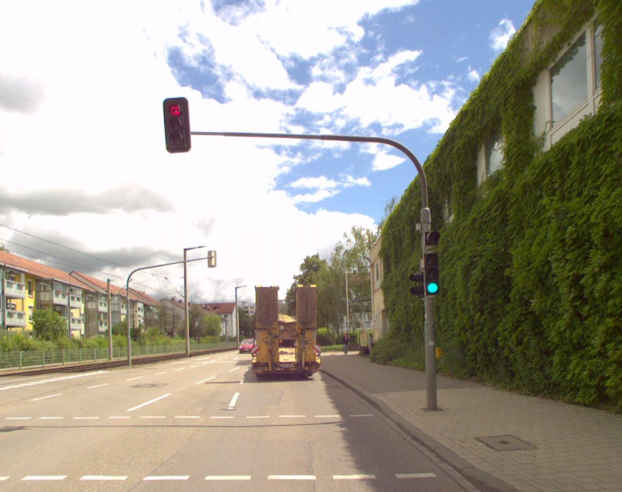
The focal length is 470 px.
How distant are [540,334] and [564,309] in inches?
69.3

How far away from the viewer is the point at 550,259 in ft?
30.5

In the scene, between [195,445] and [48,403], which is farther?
[48,403]

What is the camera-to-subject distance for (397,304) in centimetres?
2492

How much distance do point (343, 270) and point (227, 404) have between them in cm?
3906

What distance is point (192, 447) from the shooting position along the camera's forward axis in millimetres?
6289

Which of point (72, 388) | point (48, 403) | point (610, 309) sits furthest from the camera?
point (72, 388)

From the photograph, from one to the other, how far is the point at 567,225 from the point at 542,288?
148 centimetres

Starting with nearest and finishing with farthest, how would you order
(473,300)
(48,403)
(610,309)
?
1. (610,309)
2. (48,403)
3. (473,300)

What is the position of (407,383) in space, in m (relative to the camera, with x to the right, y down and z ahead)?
(2.86, 4.00, 13.48)

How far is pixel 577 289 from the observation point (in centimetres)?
884

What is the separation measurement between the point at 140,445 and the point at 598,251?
8.12 metres

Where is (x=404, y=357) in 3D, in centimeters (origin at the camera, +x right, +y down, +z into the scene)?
(413, 489, 2047)

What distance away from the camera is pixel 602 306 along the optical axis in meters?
8.35

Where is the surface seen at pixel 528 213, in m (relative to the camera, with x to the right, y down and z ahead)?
(5.00, -0.67, 11.45)

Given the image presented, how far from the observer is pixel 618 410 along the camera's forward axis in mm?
7472

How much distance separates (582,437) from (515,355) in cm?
520

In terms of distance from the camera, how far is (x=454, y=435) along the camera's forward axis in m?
6.60

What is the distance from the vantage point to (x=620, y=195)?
326 inches

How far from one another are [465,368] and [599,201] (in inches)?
261

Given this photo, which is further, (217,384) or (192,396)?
(217,384)

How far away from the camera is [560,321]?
8997 mm

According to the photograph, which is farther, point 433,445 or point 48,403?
point 48,403
